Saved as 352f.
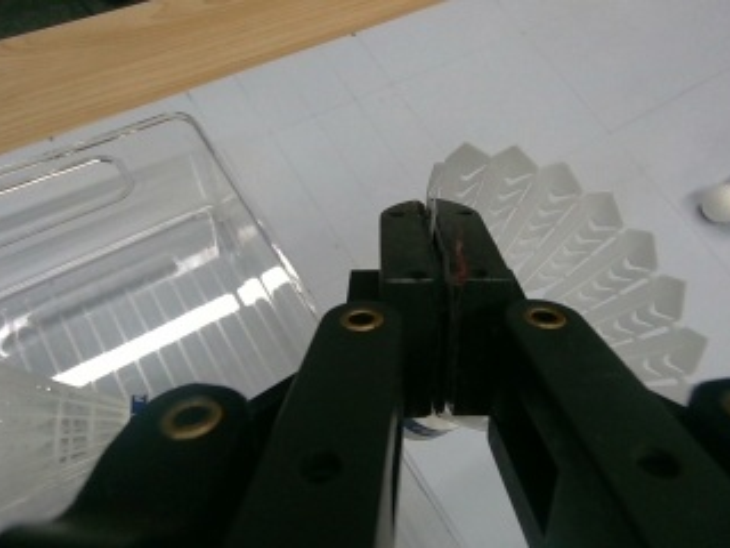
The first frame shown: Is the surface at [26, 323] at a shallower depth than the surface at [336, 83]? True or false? true
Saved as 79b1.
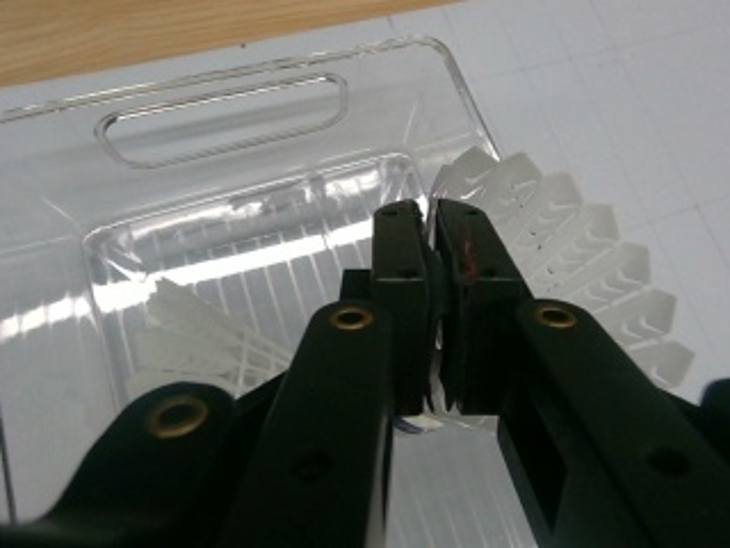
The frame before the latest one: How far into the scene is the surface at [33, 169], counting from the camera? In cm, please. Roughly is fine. 28
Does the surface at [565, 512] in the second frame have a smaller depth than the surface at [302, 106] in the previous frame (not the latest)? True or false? true
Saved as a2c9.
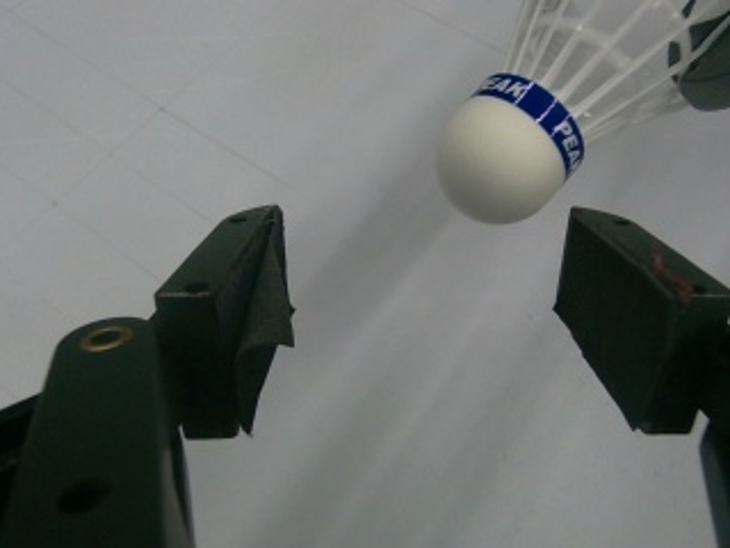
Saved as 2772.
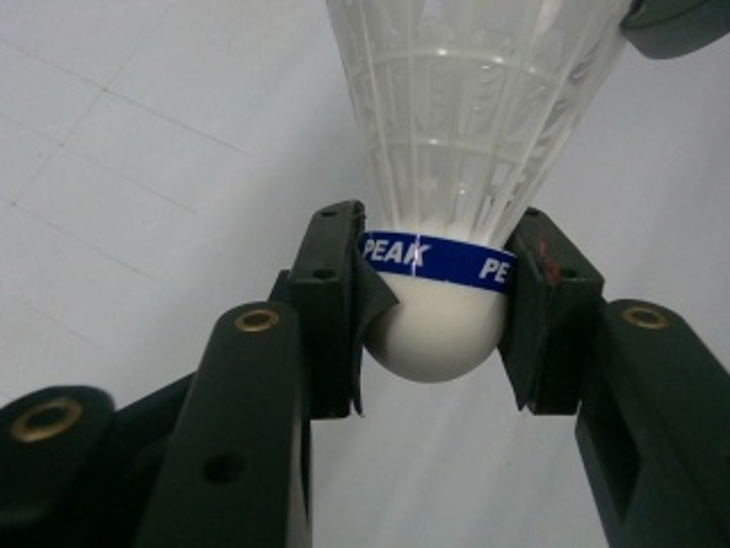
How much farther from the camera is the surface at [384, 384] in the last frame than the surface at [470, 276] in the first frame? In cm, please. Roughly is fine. 8
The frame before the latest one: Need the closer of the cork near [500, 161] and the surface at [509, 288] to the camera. cork near [500, 161]
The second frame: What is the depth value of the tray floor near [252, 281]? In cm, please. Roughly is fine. 22
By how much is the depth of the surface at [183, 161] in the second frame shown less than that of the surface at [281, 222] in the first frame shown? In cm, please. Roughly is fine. 5
